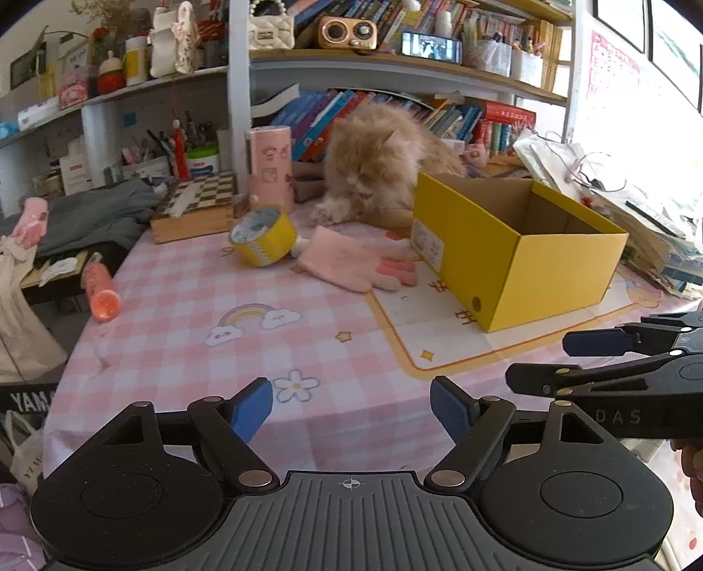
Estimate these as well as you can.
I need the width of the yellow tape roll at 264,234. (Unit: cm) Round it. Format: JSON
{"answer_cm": 8}
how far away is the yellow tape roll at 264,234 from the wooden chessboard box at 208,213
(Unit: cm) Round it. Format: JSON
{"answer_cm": 18}
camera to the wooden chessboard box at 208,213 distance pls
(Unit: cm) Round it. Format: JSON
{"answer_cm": 49}
